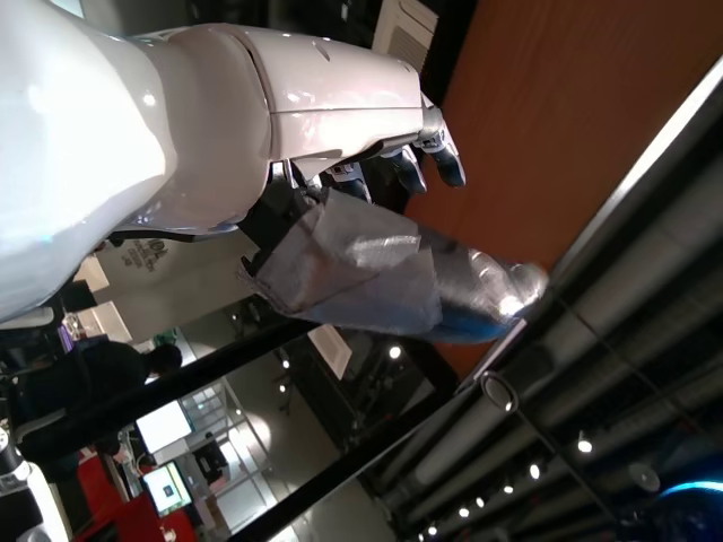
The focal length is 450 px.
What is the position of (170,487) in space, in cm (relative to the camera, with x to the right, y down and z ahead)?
(-137.1, 146.4, 302.1)

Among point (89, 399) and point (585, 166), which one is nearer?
point (585, 166)

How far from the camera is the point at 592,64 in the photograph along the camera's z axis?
443 millimetres

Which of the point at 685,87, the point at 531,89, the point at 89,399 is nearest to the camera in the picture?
the point at 685,87

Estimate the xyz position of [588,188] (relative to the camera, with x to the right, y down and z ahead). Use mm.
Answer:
(236, -92, 486)

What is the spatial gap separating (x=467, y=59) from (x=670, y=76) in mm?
246

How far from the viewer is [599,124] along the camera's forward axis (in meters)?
0.455

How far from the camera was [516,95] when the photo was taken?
0.525m

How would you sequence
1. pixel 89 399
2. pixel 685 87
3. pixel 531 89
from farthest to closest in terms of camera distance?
pixel 89 399 → pixel 531 89 → pixel 685 87

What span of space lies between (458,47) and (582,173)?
226mm

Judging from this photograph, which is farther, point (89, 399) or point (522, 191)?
point (89, 399)

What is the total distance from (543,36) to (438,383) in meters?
0.603

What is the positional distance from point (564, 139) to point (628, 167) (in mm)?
78

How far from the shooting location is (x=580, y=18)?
44.0 centimetres

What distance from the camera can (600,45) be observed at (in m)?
0.432

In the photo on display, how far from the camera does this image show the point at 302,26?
15.062 feet

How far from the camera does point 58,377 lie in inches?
103.32

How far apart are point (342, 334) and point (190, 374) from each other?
5077 millimetres

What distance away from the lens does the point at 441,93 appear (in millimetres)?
613

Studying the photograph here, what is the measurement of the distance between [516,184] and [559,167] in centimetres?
6.8

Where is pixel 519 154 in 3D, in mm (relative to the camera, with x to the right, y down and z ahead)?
(181, -145, 550)

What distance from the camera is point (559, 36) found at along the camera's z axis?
1.513 feet

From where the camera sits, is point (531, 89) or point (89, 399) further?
point (89, 399)
